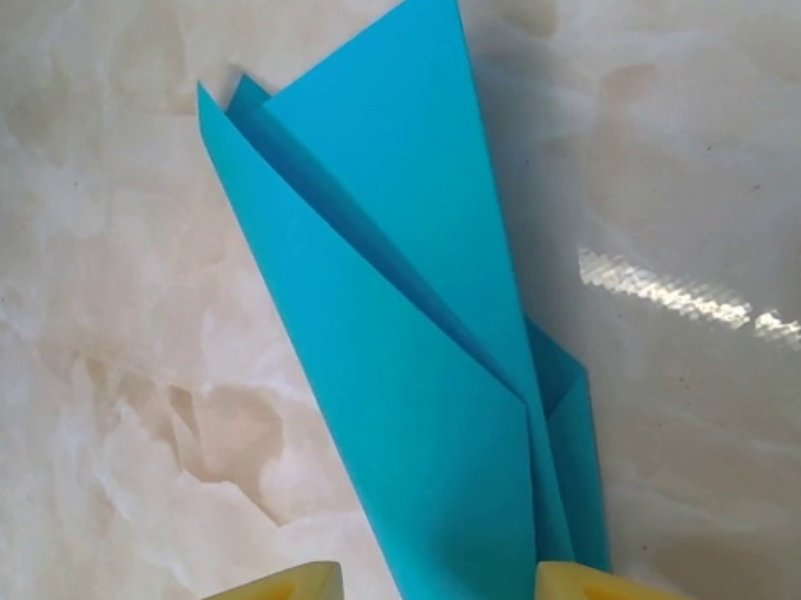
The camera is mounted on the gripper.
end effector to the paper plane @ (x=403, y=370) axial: 2.6 centimeters.
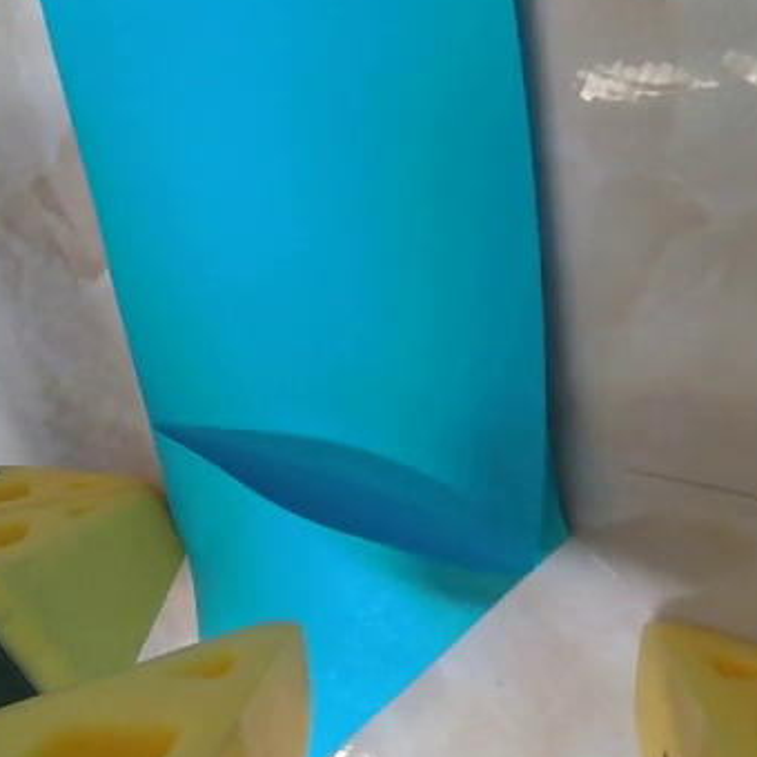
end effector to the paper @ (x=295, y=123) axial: 3.3 centimeters.
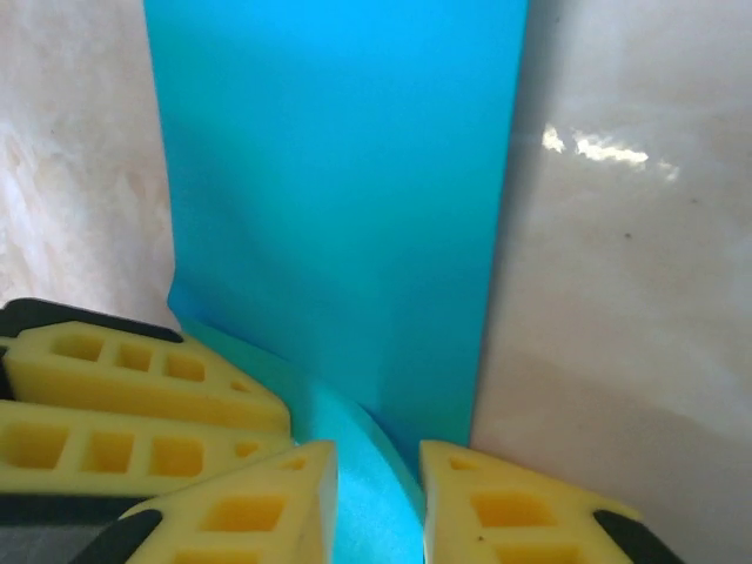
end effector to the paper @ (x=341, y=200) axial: 1.8 centimeters.
